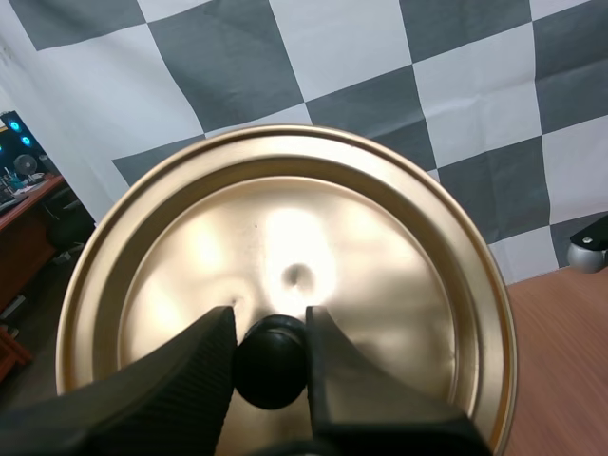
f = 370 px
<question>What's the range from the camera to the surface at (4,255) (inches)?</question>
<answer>99.6 in</answer>
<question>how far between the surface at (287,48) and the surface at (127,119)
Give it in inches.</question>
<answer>9.5 in</answer>
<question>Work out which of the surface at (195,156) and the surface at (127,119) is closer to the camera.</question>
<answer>the surface at (195,156)</answer>
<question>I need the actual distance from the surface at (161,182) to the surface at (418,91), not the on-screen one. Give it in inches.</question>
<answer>18.0 in</answer>
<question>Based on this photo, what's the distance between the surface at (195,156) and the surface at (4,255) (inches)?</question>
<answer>124.4 in</answer>
